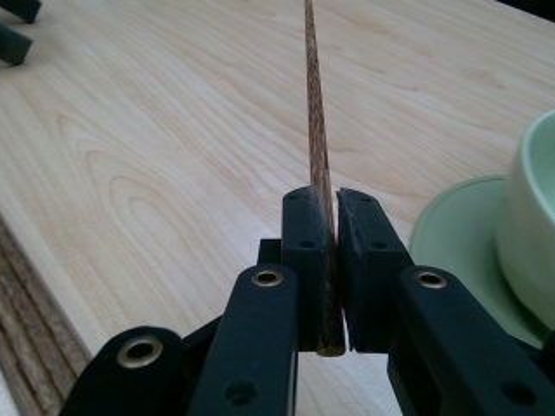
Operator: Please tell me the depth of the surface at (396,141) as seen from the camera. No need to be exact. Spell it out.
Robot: twenty-five centimetres
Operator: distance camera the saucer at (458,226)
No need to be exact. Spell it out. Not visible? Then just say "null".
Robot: twenty centimetres
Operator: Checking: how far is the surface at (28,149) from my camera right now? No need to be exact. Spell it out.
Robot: twenty-four centimetres
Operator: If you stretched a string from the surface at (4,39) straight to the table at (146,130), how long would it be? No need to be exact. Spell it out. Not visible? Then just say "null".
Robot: thirteen centimetres
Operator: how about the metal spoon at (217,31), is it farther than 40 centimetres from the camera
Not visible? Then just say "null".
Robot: null
